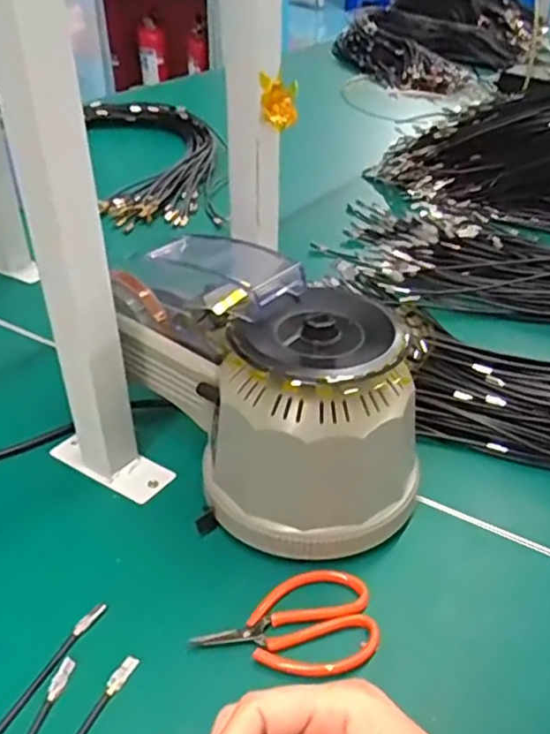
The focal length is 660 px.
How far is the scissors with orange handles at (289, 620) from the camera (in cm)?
41.9
